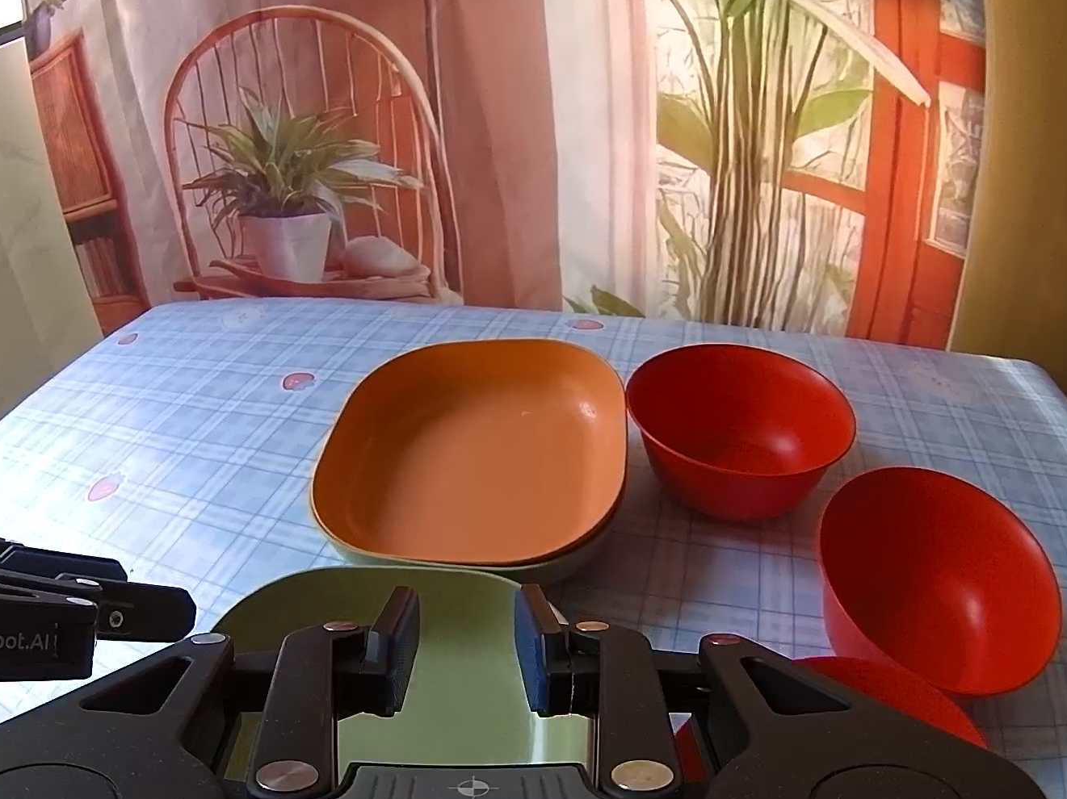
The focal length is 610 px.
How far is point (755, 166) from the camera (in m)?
0.441
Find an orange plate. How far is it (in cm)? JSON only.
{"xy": [464, 452], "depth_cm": 32.7}
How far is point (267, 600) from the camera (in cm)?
18.4
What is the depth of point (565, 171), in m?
0.526
